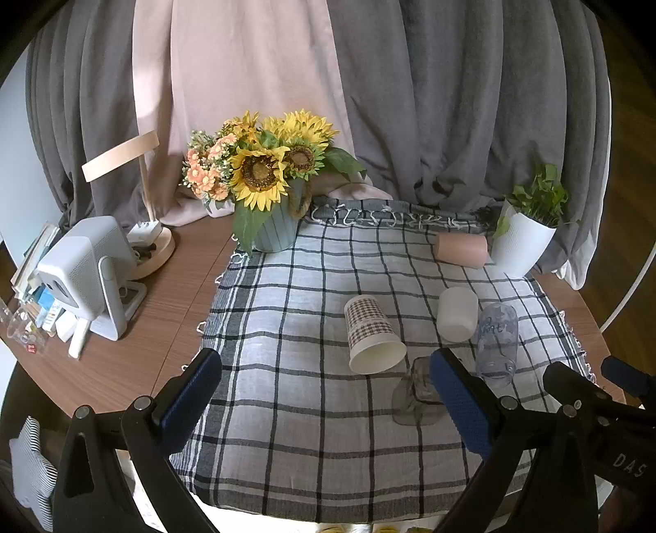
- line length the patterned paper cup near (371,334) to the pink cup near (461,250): 30 centimetres
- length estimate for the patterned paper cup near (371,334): 11 centimetres
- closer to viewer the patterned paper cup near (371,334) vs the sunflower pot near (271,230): the patterned paper cup
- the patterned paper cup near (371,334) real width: 6 centimetres
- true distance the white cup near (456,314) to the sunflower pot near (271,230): 35 centimetres
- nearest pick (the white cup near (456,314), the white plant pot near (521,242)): the white cup
